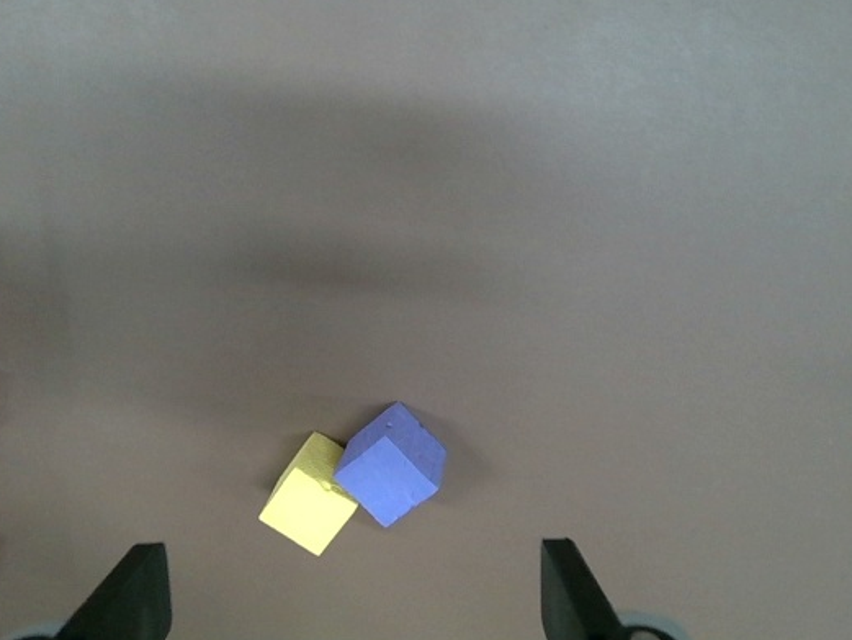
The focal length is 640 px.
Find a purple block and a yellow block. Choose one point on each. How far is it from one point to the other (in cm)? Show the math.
Purple block: at (391, 464), depth ≈ 47.1 cm
Yellow block: at (308, 509), depth ≈ 49.8 cm
Offset across the image ≈ 7.8 cm
Depth offset = 49.8 − 47.1 = 2.7 cm
Total distance = √(offset across the image² + depth offset²) = √(7.8² + 2.7²) = 8.3 cm
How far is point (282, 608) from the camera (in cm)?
61.5
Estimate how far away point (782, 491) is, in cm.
48.7
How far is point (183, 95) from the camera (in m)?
0.467
